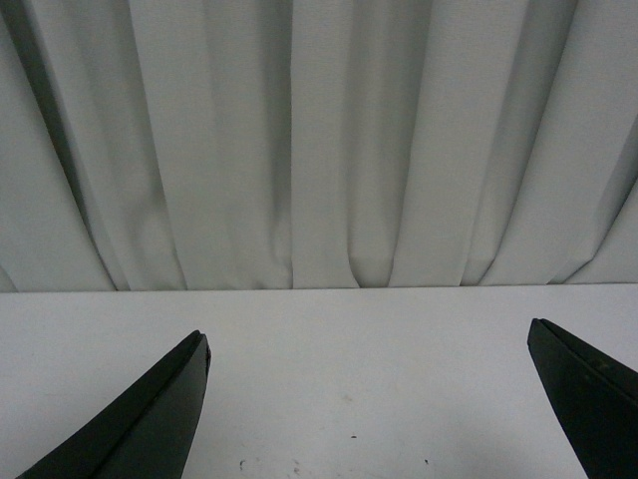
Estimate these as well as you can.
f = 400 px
depth to point (522, 317) - 0.50 m
depth to point (23, 63) - 0.39 m
depth to point (238, 294) - 0.55 m
depth to point (272, 135) - 0.42 m
depth to point (580, 88) - 0.37 m
depth to point (572, 199) - 0.45 m
point (277, 400) depth from viewpoint - 0.40 m
